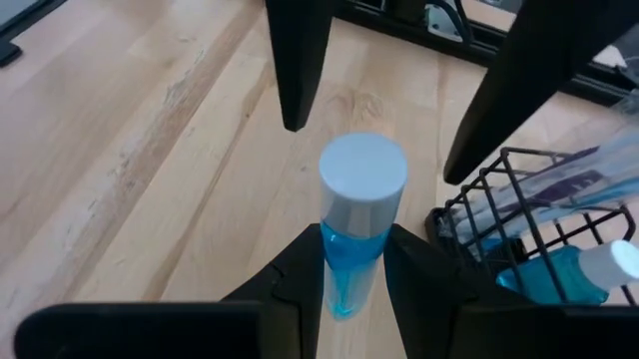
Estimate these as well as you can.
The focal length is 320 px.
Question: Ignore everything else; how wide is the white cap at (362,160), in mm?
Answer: The span of the white cap at (362,160) from edge to edge is 19 millimeters.

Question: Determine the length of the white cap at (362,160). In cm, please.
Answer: The real-world length of the white cap at (362,160) comes to approximately 2.7 centimeters.

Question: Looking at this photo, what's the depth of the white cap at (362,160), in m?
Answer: From where the picture was taken, the white cap at (362,160) is about 0.078 meters away.

